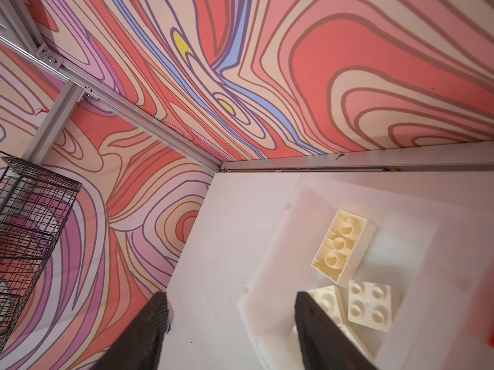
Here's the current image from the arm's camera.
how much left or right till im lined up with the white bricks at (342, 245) 11.5 cm to the right to line up with the white bricks at (342, 245).
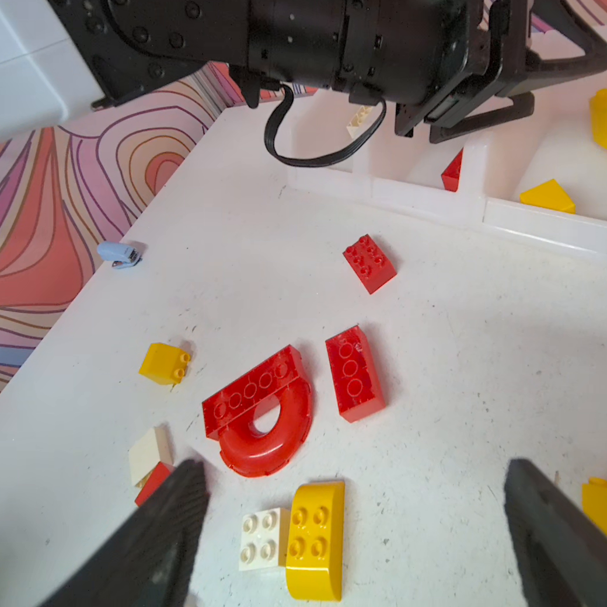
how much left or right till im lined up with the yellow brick 2.5 cm to the left to line up with the yellow brick.
